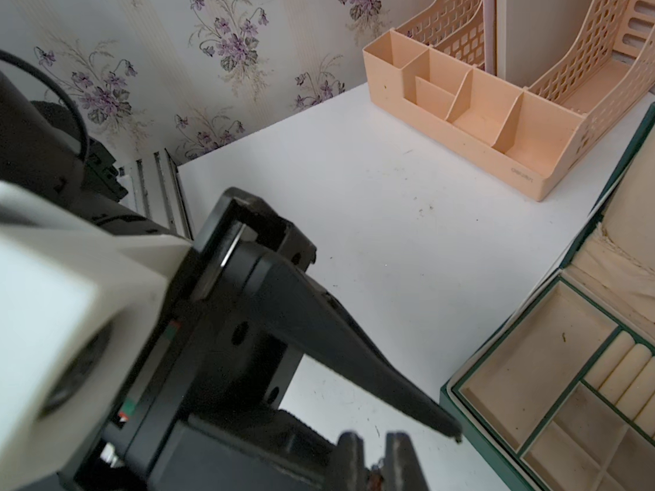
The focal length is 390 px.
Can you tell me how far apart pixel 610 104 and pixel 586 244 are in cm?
22.9

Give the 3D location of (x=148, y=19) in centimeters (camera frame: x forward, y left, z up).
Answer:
(56.7, 24.7, 29.6)

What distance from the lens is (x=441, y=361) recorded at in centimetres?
41.5

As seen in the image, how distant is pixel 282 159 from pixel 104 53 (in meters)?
0.278

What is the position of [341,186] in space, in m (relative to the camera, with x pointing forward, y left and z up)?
(0.576, -0.024, 0.082)

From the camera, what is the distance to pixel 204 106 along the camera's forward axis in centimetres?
67.8

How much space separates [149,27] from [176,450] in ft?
1.980

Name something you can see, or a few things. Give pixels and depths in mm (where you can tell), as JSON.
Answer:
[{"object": "peach file organizer", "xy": [501, 124], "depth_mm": 528}, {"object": "jewelry chain", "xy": [375, 487]}]

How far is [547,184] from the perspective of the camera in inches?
18.29

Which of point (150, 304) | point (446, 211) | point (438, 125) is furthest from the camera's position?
point (438, 125)

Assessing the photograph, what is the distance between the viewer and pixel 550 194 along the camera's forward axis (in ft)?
1.613

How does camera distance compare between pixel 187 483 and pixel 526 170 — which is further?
pixel 526 170

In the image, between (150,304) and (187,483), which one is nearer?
(150,304)

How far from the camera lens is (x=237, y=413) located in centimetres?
14.7

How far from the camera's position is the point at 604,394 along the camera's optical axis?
1.030 feet

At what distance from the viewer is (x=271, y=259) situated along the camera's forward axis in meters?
0.131

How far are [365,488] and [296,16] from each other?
0.679 m

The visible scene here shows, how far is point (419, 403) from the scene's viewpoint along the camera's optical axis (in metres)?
0.122
